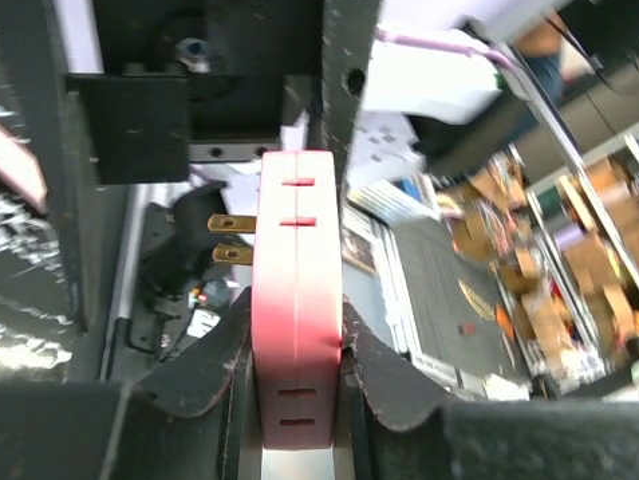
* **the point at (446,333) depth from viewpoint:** 301 cm
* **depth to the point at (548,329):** 355 cm
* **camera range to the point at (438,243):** 363 cm
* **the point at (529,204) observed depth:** 418 cm
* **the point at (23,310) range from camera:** 47 cm
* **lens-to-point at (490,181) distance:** 388 cm
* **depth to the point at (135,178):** 22 cm
